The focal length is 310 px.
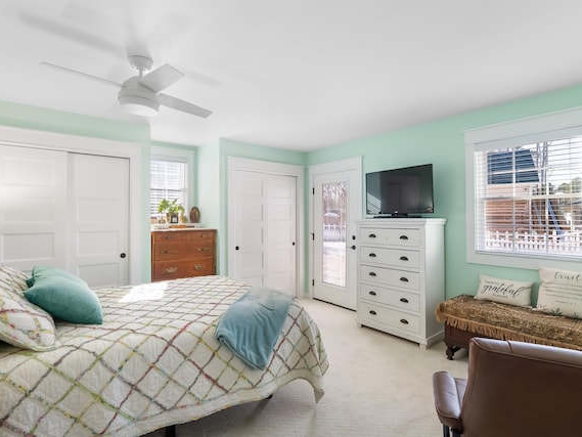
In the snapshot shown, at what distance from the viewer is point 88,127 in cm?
347

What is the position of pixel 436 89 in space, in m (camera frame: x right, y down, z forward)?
(1.29, -1.14, 2.72)

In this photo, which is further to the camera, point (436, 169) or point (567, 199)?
point (436, 169)

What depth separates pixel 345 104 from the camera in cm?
312

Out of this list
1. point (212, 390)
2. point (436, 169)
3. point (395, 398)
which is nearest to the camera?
point (212, 390)

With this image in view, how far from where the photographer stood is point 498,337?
2.59 meters

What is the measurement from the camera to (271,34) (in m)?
1.91

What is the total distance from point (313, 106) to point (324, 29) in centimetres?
133

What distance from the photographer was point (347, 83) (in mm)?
2613

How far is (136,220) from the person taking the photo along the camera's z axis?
3.75 metres

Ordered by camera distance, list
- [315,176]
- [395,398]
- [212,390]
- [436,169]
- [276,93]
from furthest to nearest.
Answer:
[315,176]
[436,169]
[276,93]
[395,398]
[212,390]

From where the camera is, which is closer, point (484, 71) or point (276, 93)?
point (484, 71)

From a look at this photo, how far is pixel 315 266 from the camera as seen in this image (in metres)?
5.20

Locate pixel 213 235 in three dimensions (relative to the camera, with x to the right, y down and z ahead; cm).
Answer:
(-109, 25, 444)

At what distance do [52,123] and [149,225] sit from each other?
4.63 feet

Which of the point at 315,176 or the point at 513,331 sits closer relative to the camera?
the point at 513,331

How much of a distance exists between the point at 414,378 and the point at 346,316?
1705mm

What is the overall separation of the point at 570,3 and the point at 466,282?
257 centimetres

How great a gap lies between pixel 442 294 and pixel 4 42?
14.1 feet

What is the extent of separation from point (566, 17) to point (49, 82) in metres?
3.65

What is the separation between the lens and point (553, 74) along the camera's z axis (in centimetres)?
240

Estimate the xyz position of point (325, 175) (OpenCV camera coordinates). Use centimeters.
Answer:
(56, -69, 500)

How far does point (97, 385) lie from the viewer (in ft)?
4.97
